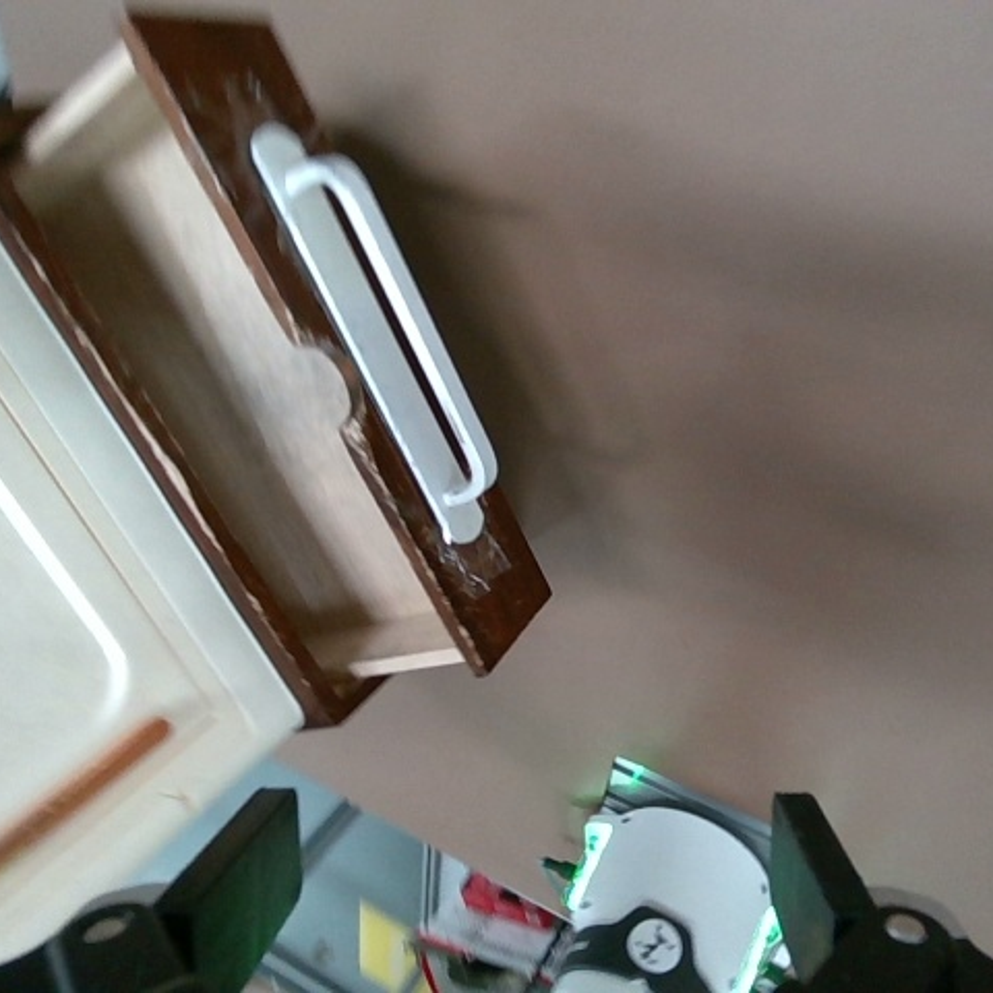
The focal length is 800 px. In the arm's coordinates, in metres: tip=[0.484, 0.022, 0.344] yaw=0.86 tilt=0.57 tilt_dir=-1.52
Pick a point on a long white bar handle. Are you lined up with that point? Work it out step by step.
Long white bar handle: at (296, 181)
Spot straight below the gripper: (834, 295)
Error right in the image ~ -0.224 m
Error up in the image ~ 0.068 m
Image right, in the arm's axes = (cos(yaw), sin(yaw)) = (cos(0.86), sin(0.86)) = (0.652, 0.758)
Image up, in the arm's axes = (-sin(yaw), cos(yaw)) = (-0.758, 0.652)
Move = error right * image right + error up * image up = -0.224 * (0.652, 0.758) + 0.068 * (-0.758, 0.652) = (-0.198, -0.125) m
Target = tip + move = (0.484, 0.022) + (-0.198, -0.125) = (0.286, -0.103) m
Distance to move = sqrt((-0.198)**2 + (-0.125)**2) = 0.234 m
Lined up (within 0.02 m)? 0.234 >= 0.02, so no
